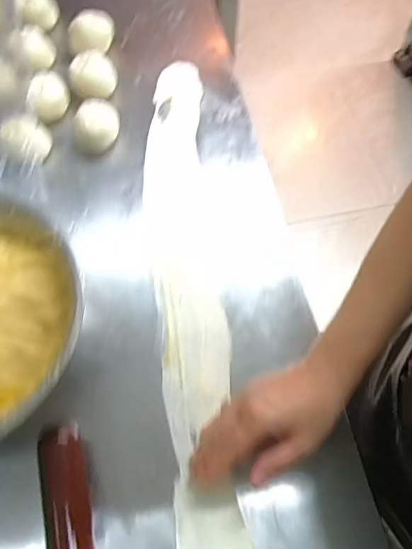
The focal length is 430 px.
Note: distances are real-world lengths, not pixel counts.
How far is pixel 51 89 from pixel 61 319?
316 millimetres

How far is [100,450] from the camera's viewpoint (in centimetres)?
42.6

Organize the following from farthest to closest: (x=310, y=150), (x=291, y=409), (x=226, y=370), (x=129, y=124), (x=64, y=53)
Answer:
1. (x=310, y=150)
2. (x=64, y=53)
3. (x=129, y=124)
4. (x=226, y=370)
5. (x=291, y=409)

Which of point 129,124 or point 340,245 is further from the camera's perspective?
point 340,245

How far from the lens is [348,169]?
1.58 m

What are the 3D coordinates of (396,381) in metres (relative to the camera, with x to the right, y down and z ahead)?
(0.186, 0.105, 0.420)

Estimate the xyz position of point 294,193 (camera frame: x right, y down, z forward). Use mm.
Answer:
(306, -282, 1489)

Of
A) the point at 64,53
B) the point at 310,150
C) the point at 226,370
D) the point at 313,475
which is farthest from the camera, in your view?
the point at 310,150

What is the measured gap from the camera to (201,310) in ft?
1.53

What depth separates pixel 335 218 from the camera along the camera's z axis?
1495mm

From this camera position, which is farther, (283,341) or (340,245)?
(340,245)

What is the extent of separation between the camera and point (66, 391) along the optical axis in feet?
1.41

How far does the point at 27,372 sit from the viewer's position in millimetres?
427

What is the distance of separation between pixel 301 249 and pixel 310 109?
67.9 centimetres

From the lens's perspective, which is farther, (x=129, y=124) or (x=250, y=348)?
(x=129, y=124)

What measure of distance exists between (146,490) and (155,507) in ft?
0.06

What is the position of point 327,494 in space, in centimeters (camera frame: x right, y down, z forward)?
(11.2, 20.3, 39.5)

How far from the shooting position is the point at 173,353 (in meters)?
0.44

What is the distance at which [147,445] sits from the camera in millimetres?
440

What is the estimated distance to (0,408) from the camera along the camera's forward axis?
1.342ft

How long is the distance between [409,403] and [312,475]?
0.366 ft

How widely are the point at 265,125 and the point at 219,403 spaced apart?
1402mm
